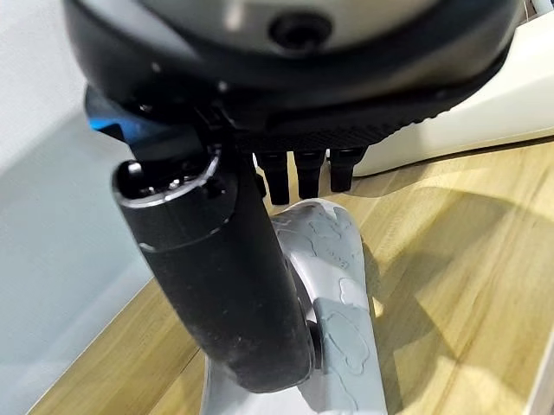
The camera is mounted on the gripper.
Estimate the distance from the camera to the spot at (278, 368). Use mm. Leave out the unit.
90
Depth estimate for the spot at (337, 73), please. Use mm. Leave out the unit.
45
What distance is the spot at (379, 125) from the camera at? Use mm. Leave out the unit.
61
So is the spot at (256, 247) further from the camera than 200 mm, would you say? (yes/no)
No.
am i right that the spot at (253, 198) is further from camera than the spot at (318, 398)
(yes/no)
No.
